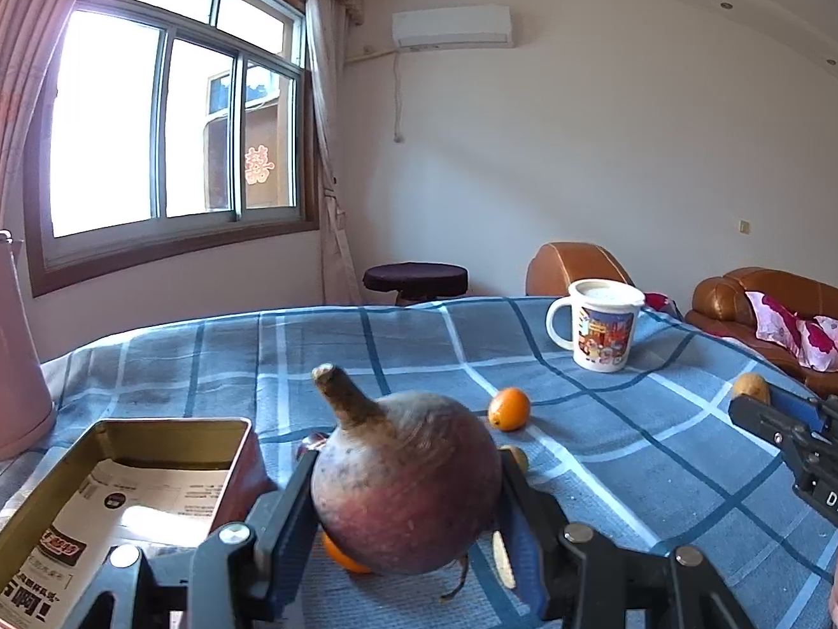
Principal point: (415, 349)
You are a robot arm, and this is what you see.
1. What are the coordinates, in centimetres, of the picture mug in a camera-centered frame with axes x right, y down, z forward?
(22.6, -6.0, 40.3)
